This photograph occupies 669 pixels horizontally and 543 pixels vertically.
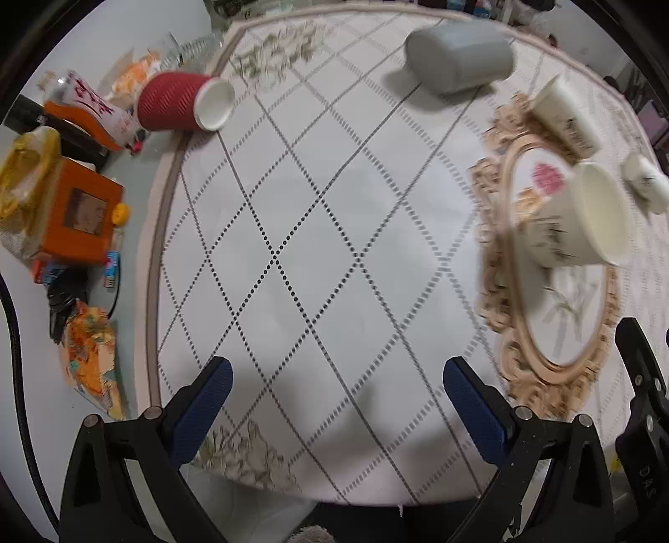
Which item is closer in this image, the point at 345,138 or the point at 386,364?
the point at 386,364

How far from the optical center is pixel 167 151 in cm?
27.0

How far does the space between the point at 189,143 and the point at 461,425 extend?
1.462 ft

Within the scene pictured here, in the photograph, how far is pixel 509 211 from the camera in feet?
0.664

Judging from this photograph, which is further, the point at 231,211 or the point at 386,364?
the point at 231,211

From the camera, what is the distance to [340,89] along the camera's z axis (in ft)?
0.793

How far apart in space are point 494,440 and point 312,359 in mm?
168

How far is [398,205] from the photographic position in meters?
0.217

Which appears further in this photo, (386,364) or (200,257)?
(200,257)

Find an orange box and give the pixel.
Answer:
[79, 213]

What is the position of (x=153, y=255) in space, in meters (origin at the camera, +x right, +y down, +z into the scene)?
(-0.219, -0.033, 0.249)

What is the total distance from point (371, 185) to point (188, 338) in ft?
0.774

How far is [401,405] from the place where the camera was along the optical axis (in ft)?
0.646

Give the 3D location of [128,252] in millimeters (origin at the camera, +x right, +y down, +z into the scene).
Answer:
(-283, -41, 263)

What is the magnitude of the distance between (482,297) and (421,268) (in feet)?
0.203

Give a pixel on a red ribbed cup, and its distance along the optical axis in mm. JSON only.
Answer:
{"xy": [180, 107], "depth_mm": 202}

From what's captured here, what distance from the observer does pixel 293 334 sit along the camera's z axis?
21.6 cm

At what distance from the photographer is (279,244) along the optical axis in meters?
0.227

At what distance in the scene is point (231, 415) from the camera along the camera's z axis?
0.705 ft
